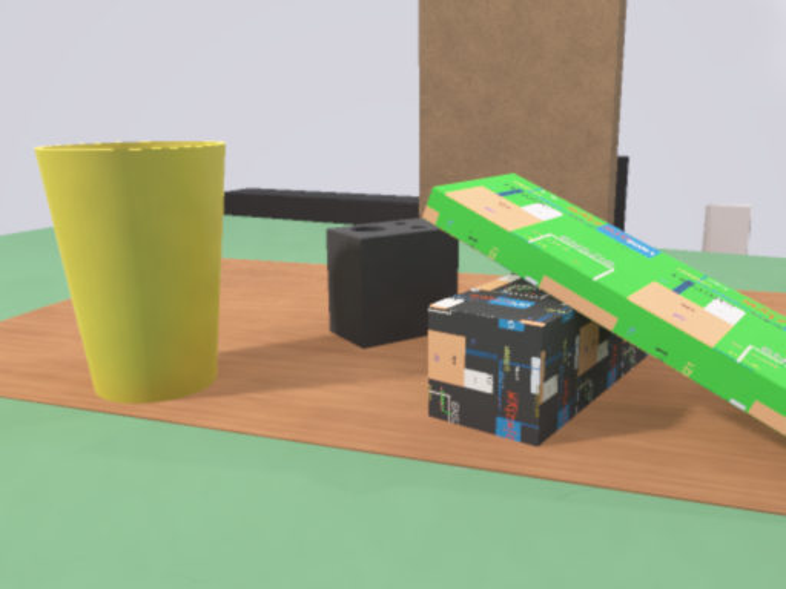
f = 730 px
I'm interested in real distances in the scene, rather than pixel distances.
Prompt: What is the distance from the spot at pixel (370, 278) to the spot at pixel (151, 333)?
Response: 4.6 inches.

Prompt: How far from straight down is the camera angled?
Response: 76°.

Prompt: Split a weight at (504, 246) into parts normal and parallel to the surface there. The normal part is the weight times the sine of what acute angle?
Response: 0°.

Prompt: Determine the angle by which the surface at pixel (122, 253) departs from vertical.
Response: 6°.

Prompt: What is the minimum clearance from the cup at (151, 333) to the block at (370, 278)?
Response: 2.7 inches.

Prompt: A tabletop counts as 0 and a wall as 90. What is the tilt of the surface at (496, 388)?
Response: 90°.

